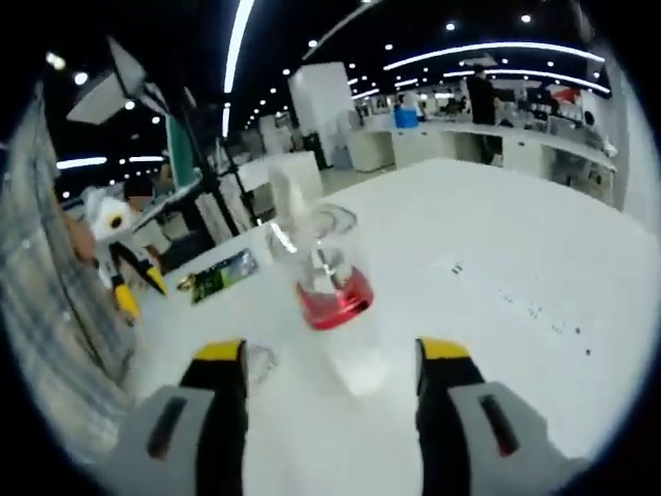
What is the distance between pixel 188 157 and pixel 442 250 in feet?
2.79

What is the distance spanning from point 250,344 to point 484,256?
1.127 feet

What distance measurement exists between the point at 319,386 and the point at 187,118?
0.87 metres

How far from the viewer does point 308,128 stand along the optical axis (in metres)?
4.31

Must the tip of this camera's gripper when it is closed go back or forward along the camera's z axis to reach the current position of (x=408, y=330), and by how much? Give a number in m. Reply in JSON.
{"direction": "forward", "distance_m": 0.079}

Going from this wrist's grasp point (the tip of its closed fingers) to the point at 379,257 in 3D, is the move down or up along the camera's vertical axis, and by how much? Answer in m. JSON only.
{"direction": "up", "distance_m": 0.037}

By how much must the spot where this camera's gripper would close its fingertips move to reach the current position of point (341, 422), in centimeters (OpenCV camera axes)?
(-0.3, 9.6, 1.3)

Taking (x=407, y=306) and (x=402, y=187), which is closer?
(x=407, y=306)

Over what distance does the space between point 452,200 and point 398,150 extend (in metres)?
2.54

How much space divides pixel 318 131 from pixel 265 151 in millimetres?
1646

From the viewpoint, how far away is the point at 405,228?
38.1cm

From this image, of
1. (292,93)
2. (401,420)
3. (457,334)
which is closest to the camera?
(401,420)

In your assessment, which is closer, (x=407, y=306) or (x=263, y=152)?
(x=407, y=306)

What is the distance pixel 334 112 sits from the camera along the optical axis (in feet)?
12.91

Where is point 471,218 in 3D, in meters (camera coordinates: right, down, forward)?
(0.265, -0.051, 0.347)

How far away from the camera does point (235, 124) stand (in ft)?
14.37

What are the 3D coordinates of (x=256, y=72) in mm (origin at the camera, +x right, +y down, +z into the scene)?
(-1599, -3681, 3301)

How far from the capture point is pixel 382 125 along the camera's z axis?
2779mm

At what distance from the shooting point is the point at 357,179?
3293 mm

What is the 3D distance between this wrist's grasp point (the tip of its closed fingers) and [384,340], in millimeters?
99

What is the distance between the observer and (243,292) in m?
0.34

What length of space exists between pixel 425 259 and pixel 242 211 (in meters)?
1.84

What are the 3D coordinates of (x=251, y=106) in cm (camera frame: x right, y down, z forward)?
(-200.9, -347.4, 433.7)

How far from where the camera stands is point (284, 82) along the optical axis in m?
4.20

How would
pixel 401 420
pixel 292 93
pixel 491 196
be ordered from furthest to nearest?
pixel 292 93 > pixel 491 196 > pixel 401 420

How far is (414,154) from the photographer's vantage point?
2397 millimetres

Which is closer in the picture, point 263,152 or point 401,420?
point 401,420
